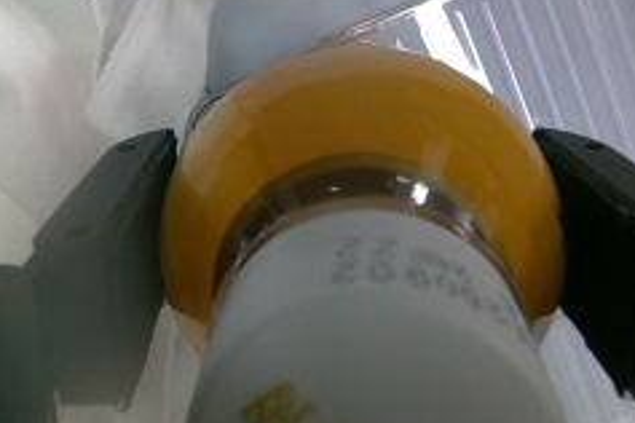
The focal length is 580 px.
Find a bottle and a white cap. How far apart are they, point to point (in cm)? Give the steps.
Bottle: pixel (365, 255), depth ≈ 6.0 cm
White cap: pixel (373, 357), depth ≈ 5.2 cm
Difference in the image plane ≈ 0.7 cm
Depth difference = 6.0 − 5.2 = 0.8 cm
Straight-line distance = √(difference in the image plane² + depth difference²) = √(0.7² + 0.8²) = 1.1 cm
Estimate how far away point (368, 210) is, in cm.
7.0
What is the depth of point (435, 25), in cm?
20.3
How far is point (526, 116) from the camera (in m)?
0.209
